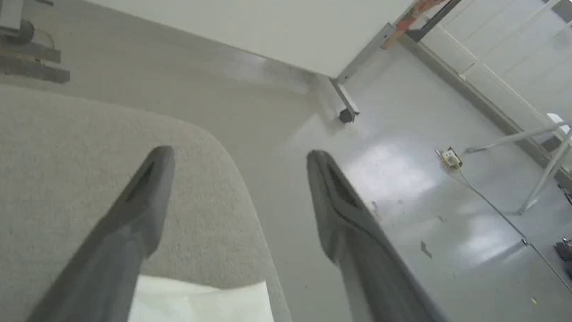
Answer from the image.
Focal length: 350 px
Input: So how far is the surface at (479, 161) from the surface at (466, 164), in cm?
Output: 21.2 cm
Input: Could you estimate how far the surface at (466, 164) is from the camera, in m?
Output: 1.967 m
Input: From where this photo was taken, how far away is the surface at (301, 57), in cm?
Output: 125.6 cm
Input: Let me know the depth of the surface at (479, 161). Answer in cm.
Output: 212.4 cm
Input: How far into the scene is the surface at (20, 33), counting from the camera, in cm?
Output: 64.0 cm
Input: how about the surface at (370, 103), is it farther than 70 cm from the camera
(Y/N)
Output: Y
